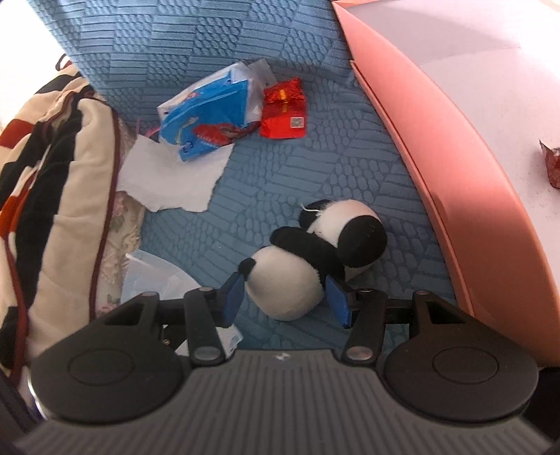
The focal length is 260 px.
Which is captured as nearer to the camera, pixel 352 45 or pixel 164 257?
pixel 352 45

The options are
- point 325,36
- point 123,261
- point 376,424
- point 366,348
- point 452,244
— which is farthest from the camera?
point 123,261

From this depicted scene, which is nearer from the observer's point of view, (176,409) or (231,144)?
(176,409)

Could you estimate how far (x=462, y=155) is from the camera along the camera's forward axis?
0.295ft

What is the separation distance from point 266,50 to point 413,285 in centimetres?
32.1

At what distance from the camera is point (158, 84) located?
1.024ft

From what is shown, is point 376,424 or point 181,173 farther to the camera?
point 181,173

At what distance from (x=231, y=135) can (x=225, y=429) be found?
34.8cm

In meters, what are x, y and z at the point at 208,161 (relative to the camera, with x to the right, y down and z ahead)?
(-0.109, -0.078, 0.345)

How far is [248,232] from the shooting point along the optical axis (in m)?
0.256

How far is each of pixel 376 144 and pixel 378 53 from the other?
0.103 m

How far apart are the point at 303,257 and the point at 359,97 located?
0.233 meters

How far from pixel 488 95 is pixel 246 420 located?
349mm

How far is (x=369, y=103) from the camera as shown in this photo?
0.894 feet

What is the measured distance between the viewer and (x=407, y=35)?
0.235 m

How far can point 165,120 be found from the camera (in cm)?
28.9

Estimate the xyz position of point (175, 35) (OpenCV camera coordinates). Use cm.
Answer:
(-14.5, -23.7, 25.2)

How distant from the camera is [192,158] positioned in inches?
14.22

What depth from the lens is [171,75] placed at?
0.305 metres

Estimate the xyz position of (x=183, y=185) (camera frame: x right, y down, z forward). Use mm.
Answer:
(-143, -44, 339)

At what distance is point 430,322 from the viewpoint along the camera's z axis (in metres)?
0.065

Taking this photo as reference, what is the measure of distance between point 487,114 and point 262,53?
0.289 meters

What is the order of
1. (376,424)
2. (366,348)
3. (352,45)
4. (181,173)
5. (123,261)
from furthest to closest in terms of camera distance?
(181,173)
(123,261)
(352,45)
(366,348)
(376,424)
